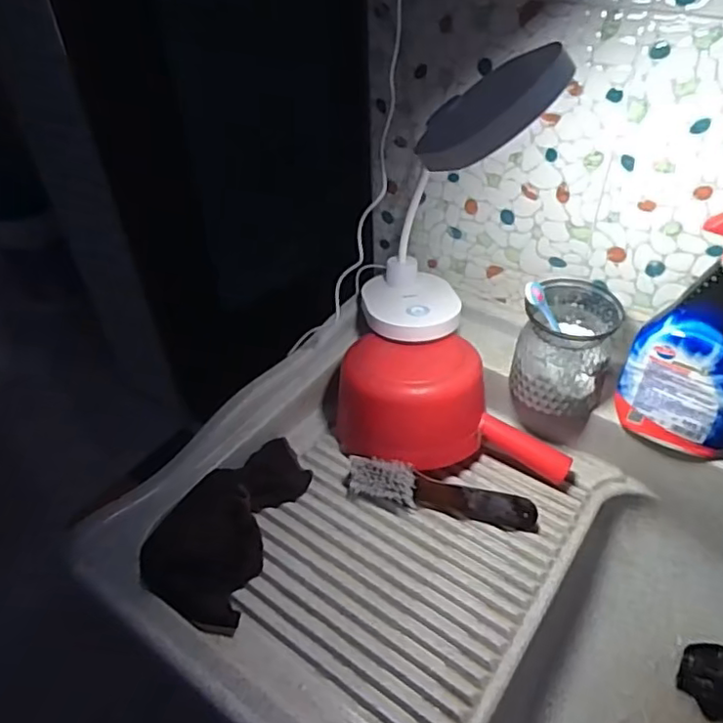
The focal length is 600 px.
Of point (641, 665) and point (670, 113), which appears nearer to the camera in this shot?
point (670, 113)

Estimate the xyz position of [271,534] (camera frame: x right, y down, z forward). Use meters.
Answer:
(-0.093, 0.179, 0.621)

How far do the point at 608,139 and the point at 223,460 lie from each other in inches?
20.52

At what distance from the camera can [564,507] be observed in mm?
669

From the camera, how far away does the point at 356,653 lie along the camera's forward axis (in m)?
0.54

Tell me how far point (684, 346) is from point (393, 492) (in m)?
0.33

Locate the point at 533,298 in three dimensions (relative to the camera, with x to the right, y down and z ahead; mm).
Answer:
(189, -69, 659)

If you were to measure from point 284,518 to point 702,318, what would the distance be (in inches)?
18.15

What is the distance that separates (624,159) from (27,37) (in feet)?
3.94

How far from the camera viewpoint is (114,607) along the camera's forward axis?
530 millimetres

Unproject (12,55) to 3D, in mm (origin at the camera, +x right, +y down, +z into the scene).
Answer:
(-688, -604, 1186)

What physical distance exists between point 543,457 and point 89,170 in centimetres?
106.9

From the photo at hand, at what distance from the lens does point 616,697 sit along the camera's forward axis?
2.092 ft

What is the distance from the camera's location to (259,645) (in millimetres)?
532

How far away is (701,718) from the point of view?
2.026 ft

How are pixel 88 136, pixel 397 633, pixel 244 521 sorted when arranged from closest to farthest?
pixel 397 633
pixel 244 521
pixel 88 136

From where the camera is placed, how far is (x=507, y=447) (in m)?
0.69

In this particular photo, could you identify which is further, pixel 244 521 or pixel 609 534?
pixel 609 534

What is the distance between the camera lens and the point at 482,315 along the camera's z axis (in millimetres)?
812

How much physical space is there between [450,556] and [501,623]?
80mm

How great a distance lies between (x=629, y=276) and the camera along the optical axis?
2.190 feet

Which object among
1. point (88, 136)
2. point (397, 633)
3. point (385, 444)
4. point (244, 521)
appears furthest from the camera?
point (88, 136)
